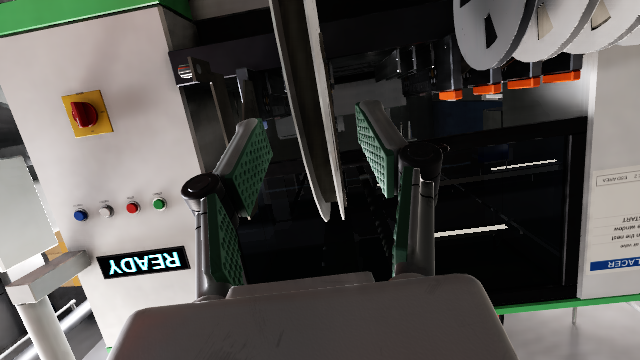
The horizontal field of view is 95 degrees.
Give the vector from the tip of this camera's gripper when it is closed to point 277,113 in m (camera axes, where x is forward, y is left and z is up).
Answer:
(0.477, 0.086, 0.120)

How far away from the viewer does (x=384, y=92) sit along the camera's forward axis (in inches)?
37.35

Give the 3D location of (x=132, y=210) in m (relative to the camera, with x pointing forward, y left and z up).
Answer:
(0.623, 0.393, -0.064)

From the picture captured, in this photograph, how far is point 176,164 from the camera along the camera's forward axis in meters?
0.60

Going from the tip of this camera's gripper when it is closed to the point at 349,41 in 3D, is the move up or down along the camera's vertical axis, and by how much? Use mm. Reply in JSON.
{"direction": "up", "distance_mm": 217}

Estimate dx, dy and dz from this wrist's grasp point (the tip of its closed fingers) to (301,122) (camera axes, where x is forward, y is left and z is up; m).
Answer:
(0.017, 0.006, 0.012)

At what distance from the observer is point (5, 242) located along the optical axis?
1073 mm

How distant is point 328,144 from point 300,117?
2.6 cm

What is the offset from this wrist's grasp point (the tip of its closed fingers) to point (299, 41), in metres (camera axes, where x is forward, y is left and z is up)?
(-0.008, 0.006, 0.048)

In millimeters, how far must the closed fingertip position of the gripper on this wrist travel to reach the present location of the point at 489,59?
316

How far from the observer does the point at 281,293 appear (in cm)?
6.3

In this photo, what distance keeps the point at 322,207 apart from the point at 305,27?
129 millimetres

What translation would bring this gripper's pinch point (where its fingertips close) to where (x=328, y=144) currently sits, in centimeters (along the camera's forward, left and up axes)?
(0.4, -0.9, -0.2)

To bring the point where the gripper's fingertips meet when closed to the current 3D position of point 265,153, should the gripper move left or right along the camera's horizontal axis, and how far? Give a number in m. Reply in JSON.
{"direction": "left", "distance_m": 0.025}

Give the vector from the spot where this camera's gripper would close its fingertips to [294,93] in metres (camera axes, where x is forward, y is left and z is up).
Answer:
(0.004, 0.009, 0.025)

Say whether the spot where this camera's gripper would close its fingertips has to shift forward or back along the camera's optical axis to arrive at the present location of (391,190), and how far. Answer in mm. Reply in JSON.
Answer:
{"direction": "back", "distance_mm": 29}

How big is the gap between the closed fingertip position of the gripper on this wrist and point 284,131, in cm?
87.3

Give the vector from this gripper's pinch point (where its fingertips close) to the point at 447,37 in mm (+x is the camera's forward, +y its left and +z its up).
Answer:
(310, -204, 202)

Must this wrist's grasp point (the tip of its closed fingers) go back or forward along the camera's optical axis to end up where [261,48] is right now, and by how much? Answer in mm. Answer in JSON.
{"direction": "forward", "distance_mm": 364}
